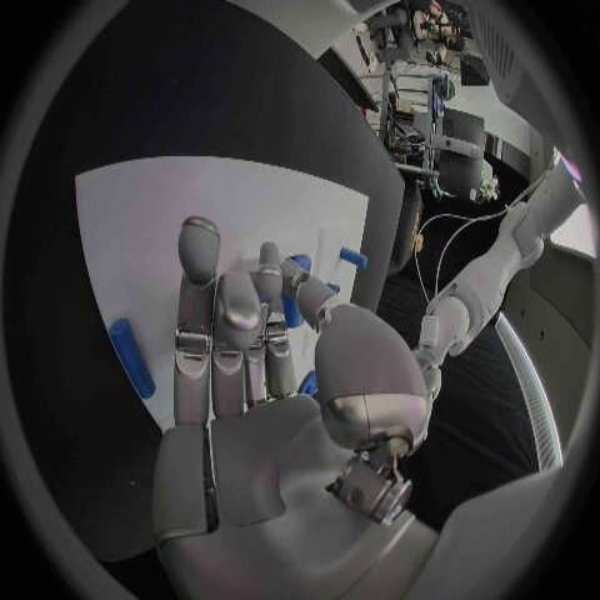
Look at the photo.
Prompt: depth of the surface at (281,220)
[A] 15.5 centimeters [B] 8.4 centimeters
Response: A

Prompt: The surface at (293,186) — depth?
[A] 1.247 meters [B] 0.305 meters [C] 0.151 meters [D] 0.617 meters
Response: C

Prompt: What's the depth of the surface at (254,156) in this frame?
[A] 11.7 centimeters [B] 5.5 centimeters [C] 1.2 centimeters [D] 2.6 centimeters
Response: A

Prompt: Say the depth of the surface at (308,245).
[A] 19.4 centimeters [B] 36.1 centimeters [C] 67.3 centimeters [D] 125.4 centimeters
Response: A

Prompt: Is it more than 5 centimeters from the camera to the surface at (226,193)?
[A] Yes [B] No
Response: A

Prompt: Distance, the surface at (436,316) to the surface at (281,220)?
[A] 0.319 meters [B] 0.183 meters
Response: A

